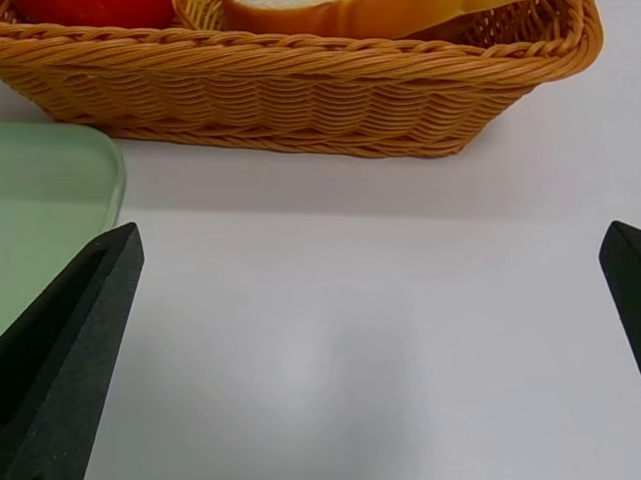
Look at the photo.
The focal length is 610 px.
Need depth of the surface at [10, 350] from the camera. Use millimetres. Answer: 87 millimetres
In this picture, how far from the camera is the surface at [288, 356], in millimetres? Answer: 258 millimetres
I want the one farther from the camera, the surface at [9, 477] or the surface at [387, 89]. Answer: the surface at [387, 89]
